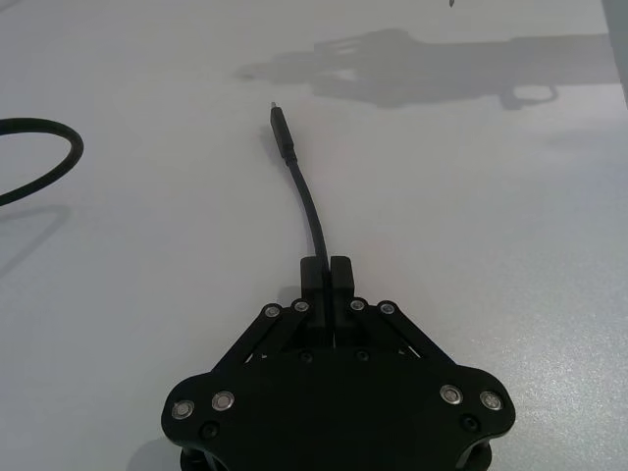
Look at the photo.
### The spot at pixel column 334, row 419 to the spot at pixel column 242, row 390, how far? (Unit: m) Leave out the unit.
0.025

### 0.06m — is the spot at pixel column 558, row 340 closer than that to the camera?
nope

### Say the depth of the spot at pixel column 607, row 73. (Unit: m) Leave out the unit.
0.233

### Camera distance of the spot at pixel column 599, row 79? (Unit: m) Leave out the unit.
0.229

### If I drew a straight line from the spot at pixel column 558, row 340 to the spot at pixel column 607, row 73, how long would it be? (Unit: m) Leave out the unit.
0.186

### camera to the spot at pixel column 242, row 390 distance pls
(Unit: m) Leave out the unit.
0.099

